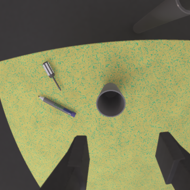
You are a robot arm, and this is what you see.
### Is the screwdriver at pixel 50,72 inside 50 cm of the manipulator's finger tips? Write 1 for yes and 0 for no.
1

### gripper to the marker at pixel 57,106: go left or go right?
Left

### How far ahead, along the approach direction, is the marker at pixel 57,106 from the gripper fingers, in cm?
34.3 cm

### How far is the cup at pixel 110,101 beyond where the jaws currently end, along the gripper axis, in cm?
32.9 cm

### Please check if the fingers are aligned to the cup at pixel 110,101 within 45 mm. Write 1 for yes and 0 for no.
0

